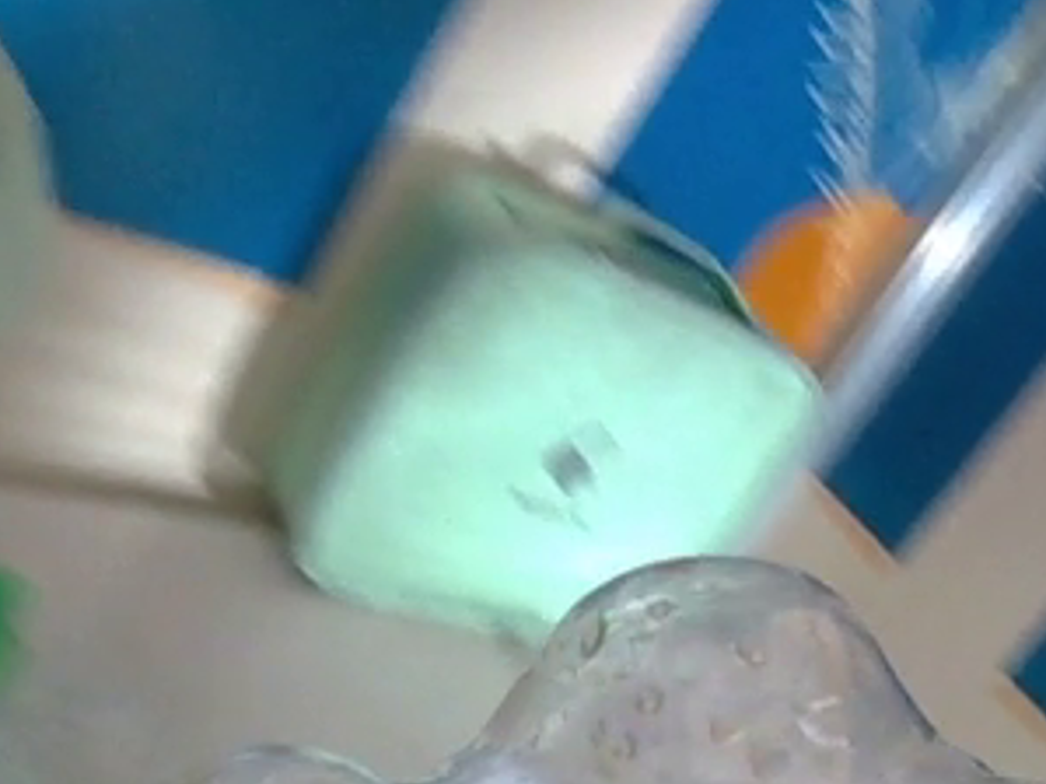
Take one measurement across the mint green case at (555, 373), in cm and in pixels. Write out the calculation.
Actual size ≈ 25.9 cm
Edges: (381, 609), (665, 227)
Size in the image = √((665 − 381)² + (609 − 227)²) = 476 px
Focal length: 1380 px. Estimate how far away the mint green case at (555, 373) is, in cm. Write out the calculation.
Distance from the camera = focal length × actual size ÷ size in the image = 1380 × 25.9 ÷ 476 = 75.1 cm
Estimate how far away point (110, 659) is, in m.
0.592
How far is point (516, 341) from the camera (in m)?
0.682
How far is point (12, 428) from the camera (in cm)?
66.6
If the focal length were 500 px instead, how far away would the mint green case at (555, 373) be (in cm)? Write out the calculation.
Distance from the camera = focal length × actual size ÷ size in the image = 500 × 25.9 ÷ 476 = 27.2 cm
